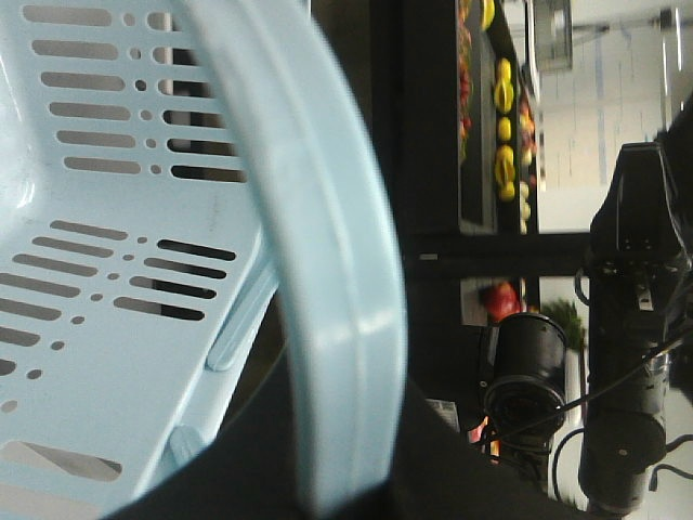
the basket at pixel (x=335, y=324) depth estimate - 6.2 centimeters
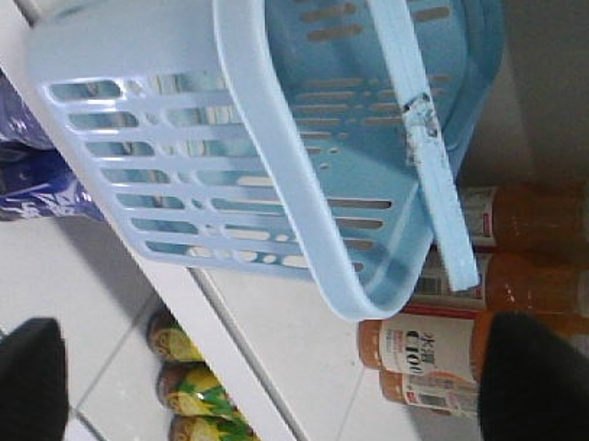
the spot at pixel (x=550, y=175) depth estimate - 74.5 centimeters
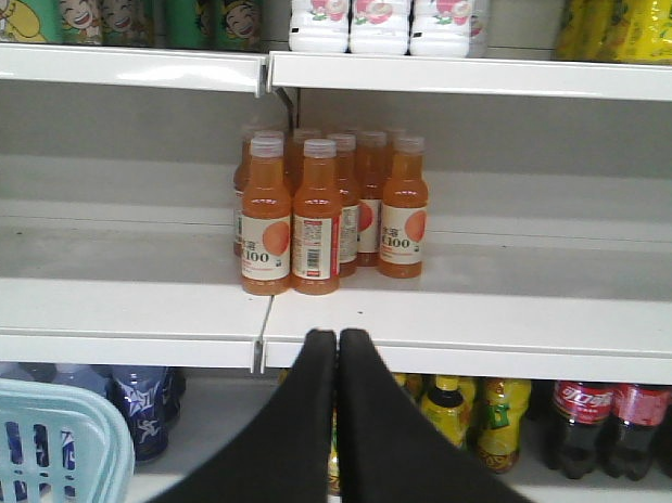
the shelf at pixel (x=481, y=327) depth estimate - 63.8 centimeters
